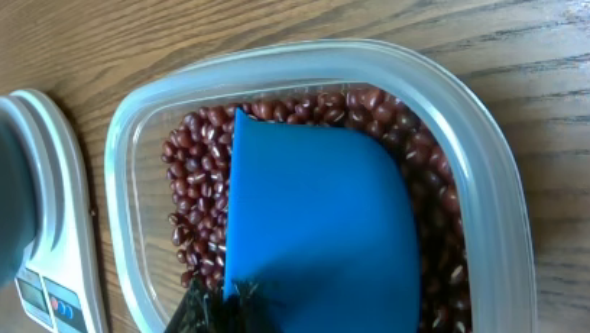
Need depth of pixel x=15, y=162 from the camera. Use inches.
~12 inches
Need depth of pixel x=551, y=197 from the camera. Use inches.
~6 inches
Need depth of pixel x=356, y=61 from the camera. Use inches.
~5 inches
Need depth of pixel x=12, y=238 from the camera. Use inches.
~12 inches
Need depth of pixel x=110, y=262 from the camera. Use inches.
~14 inches
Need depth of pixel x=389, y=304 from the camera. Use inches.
~5 inches
